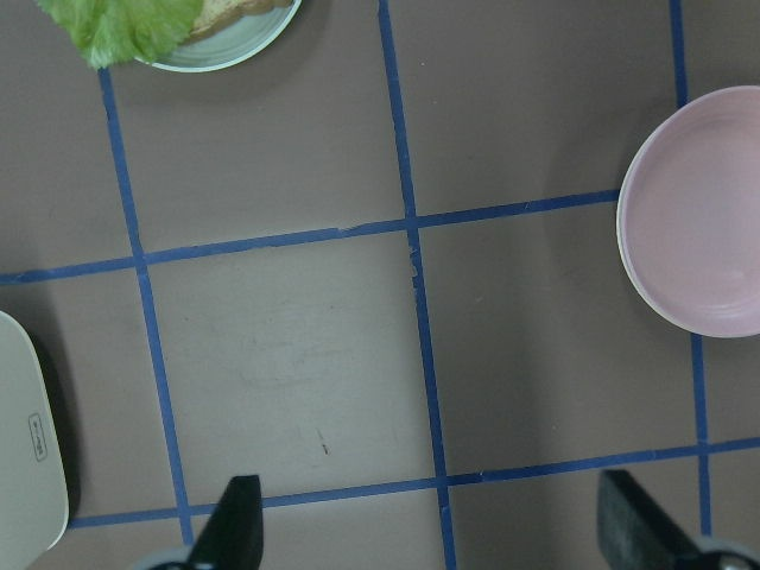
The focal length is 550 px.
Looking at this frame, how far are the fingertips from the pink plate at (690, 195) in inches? 17 inches
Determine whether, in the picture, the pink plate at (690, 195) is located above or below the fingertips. above
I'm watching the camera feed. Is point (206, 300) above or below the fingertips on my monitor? above
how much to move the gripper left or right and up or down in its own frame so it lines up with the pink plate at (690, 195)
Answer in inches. 10 inches to the right; 4 inches up
